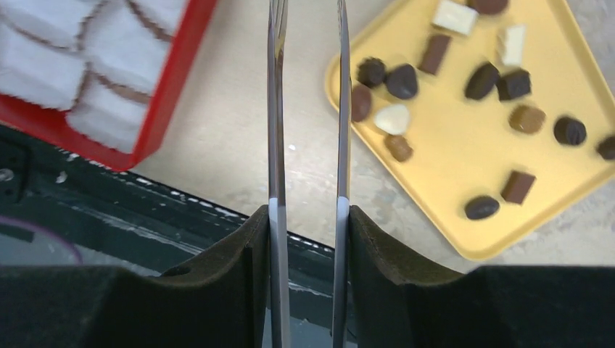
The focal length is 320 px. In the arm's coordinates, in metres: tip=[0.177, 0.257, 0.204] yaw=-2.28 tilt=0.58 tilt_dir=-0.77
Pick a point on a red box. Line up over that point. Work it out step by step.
Red box: pixel (41, 122)
Going straight down, the gripper lands at: (304, 135)
Gap right in the picture ≈ -0.241 m
Gap up in the picture ≈ 0.021 m
Picture right, in the arm's axes = (cos(yaw), sin(yaw)) = (cos(-2.28), sin(-2.28)) = (-0.651, -0.759)
Picture up, in the arm's axes = (-sin(yaw), cos(yaw)) = (0.759, -0.651)
Move = gap right × picture right + gap up × picture up = -0.241 × (-0.651, -0.759) + 0.021 × (0.759, -0.651) = (0.173, 0.169) m
New position = tip + move = (0.177, 0.257) + (0.173, 0.169) = (0.350, 0.426) m
Length of the move = √(0.173² + 0.169²) = 0.242 m
Lined up before the move (within 0.02 m)? 0.242 ≥ 0.02, so no
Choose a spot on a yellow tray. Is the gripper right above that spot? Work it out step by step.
Yellow tray: pixel (466, 144)
Going straight down, the gripper lands at: (304, 135)
Gap right in the picture ≈ 0.177 m
Gap up in the picture ≈ -0.010 m
Picture right, in the arm's axes = (cos(yaw), sin(yaw)) = (cos(-2.28), sin(-2.28)) = (-0.651, -0.759)
Picture up, in the arm's axes = (-sin(yaw), cos(yaw)) = (0.759, -0.651)
Move = gap right × picture right + gap up × picture up = 0.177 × (-0.651, -0.759) + (-0.010) × (0.759, -0.651) = (-0.123, -0.128) m
New position = tip + move = (0.177, 0.257) + (-0.123, -0.128) = (0.054, 0.129) m
Length of the move = √((-0.123)² + (-0.128)²) = 0.178 m
Lined up (within 0.02 m)? 0.178 ≥ 0.02, so no
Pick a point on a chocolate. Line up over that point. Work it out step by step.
Chocolate: pixel (485, 76)
Going straight down, the gripper lands at: (304, 135)
Gap right in the picture ≈ 0.171 m
Gap up in the picture ≈ 0.061 m
Picture right, in the arm's axes = (cos(yaw), sin(yaw)) = (cos(-2.28), sin(-2.28)) = (-0.651, -0.759)
Picture up, in the arm's axes = (-sin(yaw), cos(yaw)) = (0.759, -0.651)
Move = gap right × picture right + gap up × picture up = 0.171 × (-0.651, -0.759) + 0.061 × (0.759, -0.651) = (-0.065, -0.170) m
New position = tip + move = (0.177, 0.257) + (-0.065, -0.170) = (0.112, 0.087) m
Length of the move = √((-0.065)² + (-0.170)²) = 0.182 m
Lined up before the move (within 0.02 m)? 0.182 ≥ 0.02, so no
